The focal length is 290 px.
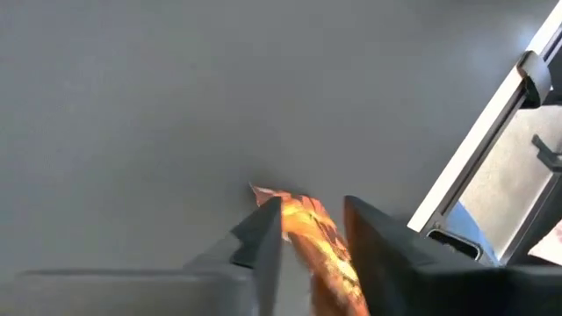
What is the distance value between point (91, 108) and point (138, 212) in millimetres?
61

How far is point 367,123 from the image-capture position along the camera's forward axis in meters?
0.220

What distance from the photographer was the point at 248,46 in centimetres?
17.7

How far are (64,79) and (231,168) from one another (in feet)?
0.321

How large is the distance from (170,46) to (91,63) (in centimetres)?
4.1

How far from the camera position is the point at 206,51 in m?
0.167

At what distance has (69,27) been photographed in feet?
0.460

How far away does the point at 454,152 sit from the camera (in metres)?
0.262

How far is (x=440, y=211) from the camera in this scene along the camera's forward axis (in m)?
0.262

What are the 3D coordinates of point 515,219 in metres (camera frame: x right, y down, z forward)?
(1.373, 0.349, 1.661)

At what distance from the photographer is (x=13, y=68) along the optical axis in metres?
0.134

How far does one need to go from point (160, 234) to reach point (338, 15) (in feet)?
0.614

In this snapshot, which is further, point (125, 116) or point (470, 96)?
point (470, 96)

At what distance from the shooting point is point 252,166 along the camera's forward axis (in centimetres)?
18.6

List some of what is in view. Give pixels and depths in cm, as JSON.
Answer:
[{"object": "white rail", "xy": [475, 140], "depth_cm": 27.1}]

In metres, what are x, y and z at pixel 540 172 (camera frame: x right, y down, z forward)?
(1.561, 0.071, 1.709)

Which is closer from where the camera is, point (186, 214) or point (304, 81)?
point (186, 214)

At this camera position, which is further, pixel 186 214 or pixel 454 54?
pixel 454 54
